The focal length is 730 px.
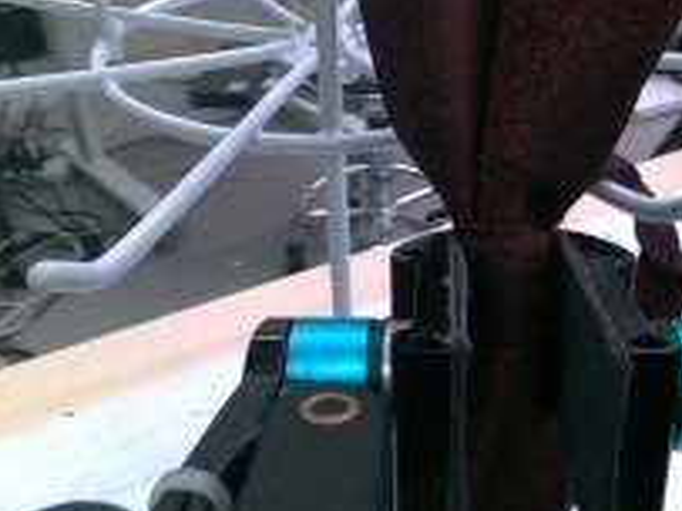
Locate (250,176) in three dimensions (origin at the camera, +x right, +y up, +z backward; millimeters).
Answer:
(-230, 207, -1963)

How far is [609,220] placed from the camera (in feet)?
1.554

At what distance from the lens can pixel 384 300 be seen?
0.425m

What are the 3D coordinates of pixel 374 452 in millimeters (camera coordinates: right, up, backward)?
(3, -17, -64)

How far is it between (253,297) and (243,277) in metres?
1.162

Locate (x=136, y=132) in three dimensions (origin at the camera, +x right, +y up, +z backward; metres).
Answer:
(-0.585, 0.356, -2.218)

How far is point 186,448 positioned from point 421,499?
0.274m

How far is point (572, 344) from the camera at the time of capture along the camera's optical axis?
8.9cm

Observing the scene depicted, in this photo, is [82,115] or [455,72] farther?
[82,115]

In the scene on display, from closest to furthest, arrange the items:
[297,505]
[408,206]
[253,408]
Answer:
[297,505], [253,408], [408,206]

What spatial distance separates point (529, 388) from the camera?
9.7cm

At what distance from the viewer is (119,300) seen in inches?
61.15

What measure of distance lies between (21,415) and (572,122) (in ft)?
1.180

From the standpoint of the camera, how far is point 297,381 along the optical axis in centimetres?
8.4

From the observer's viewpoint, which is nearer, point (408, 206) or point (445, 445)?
point (445, 445)

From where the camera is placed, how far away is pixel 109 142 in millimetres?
2166

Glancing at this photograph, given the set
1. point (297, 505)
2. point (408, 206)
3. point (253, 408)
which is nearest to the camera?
point (297, 505)

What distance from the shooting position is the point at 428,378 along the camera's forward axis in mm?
79

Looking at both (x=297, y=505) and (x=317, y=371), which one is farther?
(x=317, y=371)

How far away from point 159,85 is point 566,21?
2525 mm

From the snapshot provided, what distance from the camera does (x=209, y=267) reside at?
1643mm

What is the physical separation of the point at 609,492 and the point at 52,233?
5.627 ft

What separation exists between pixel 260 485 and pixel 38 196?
6.362 ft
